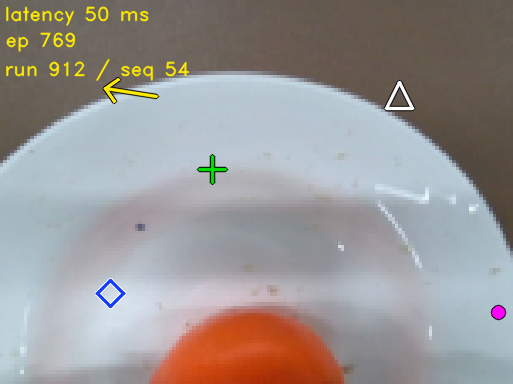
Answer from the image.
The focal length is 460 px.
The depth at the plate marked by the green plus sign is 16.9 cm.
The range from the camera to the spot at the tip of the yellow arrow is 17.5 cm.
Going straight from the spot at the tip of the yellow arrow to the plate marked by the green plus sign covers 5.1 cm.
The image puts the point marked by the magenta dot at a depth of 18.5 cm.
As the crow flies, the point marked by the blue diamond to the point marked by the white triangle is 14.0 cm.
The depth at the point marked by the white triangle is 18.8 cm.
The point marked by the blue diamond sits 17.9 cm from the camera.
